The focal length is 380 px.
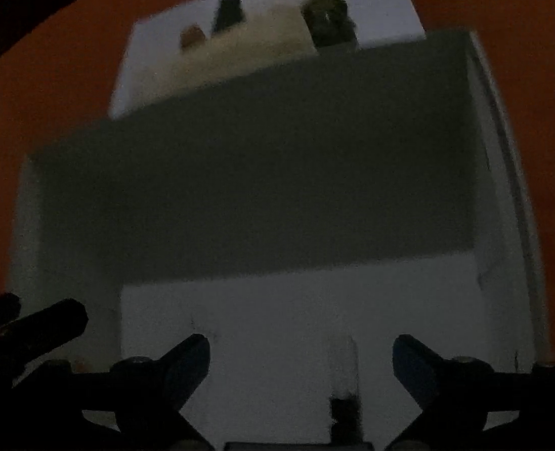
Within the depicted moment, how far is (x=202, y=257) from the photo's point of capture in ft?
1.042

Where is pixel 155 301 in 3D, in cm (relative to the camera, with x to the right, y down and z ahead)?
(-11.0, 6.6, 32.0)

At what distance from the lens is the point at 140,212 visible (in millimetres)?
349

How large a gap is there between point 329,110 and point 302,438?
23.7 centimetres

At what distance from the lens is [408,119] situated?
0.824 feet

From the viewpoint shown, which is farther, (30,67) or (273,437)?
(30,67)

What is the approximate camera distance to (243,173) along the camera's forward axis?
1.065ft

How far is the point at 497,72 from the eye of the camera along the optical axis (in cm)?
29.4

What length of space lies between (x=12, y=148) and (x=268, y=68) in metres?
0.564

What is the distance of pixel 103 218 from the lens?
321 mm

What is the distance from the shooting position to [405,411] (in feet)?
0.756

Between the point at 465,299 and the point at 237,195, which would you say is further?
the point at 237,195

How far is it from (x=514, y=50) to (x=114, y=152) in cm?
38.4

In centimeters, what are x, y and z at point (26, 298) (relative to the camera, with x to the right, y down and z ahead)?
(-18.6, 4.8, 22.8)

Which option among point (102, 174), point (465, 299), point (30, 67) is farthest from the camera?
point (30, 67)

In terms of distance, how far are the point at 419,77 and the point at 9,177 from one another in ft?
1.987

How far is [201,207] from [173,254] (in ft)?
0.158

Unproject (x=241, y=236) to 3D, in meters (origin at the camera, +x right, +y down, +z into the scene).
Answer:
(-0.030, 0.009, 0.311)

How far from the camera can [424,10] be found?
0.340 metres

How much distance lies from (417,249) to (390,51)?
5.61 inches

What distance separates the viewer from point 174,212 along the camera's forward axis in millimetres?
337

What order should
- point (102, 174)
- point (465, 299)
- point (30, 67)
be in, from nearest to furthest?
1. point (465, 299)
2. point (102, 174)
3. point (30, 67)

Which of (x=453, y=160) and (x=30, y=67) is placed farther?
(x=30, y=67)
